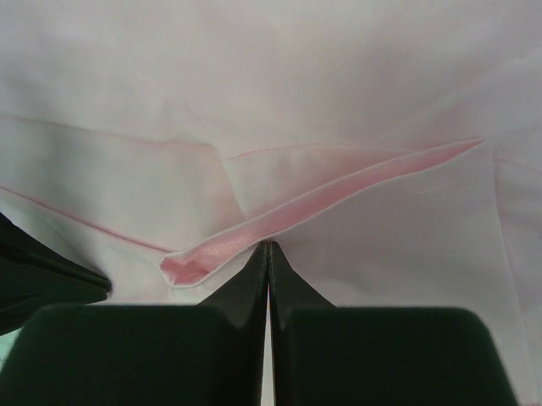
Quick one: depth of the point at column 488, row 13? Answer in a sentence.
The point at column 488, row 13 has a depth from the camera of 12.7 cm.
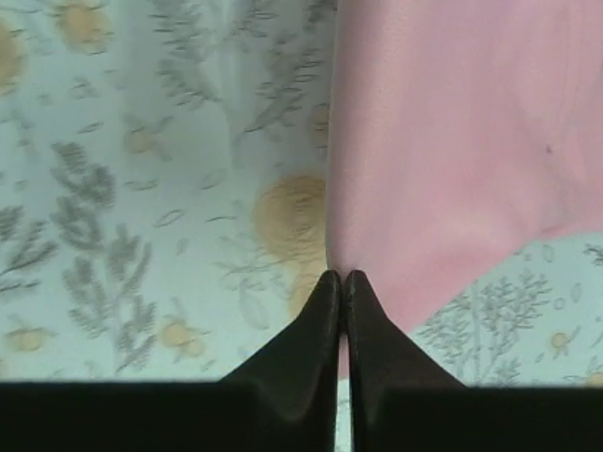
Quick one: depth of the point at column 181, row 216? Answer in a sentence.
The point at column 181, row 216 has a depth from the camera of 25.2 cm.
